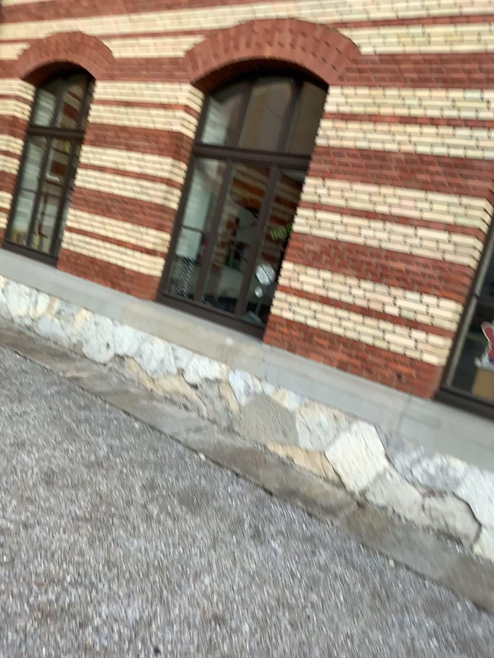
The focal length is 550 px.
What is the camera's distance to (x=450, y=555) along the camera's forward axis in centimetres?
379

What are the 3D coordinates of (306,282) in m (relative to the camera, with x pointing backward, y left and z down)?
(-4.86, -0.53, -0.35)

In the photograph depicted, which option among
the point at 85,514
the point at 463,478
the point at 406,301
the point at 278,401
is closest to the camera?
the point at 85,514

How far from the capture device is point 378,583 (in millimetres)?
3273

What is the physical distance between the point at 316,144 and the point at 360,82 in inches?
24.3

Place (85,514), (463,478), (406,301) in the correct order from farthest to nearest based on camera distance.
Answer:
(406,301) > (463,478) > (85,514)

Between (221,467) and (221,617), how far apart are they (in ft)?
6.13

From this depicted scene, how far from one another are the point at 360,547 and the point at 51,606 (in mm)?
2097

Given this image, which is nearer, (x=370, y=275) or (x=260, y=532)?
(x=260, y=532)

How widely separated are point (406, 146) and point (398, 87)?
1.70ft

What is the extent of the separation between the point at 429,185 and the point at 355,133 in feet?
2.79

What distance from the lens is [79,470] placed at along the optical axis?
3744 mm

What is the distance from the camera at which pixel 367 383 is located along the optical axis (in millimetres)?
4445

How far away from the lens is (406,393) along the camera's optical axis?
14.1 feet

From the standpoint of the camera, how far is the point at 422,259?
4.27m

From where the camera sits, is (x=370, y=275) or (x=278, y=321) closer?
(x=370, y=275)

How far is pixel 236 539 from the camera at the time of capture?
3377 millimetres

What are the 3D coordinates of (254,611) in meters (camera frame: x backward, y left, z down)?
(-2.70, -0.04, 1.44)

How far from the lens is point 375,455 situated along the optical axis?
426 cm

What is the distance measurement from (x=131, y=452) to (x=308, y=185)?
2790 mm

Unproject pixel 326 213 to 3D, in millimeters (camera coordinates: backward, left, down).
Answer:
(-4809, -709, -956)

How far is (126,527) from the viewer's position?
318 centimetres

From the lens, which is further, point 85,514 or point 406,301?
point 406,301
